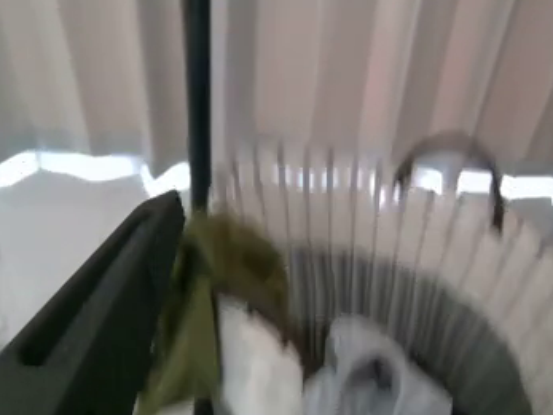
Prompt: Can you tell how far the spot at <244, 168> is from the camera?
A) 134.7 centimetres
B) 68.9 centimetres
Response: B

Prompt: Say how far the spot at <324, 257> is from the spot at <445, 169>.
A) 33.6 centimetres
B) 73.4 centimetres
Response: B

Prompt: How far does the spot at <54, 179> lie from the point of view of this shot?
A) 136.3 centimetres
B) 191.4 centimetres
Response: A

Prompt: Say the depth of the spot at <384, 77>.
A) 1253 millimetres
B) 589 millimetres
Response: A

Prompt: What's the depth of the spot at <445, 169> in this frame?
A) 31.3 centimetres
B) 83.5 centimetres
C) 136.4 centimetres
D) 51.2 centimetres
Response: C

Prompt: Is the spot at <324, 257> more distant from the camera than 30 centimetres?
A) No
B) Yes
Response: B

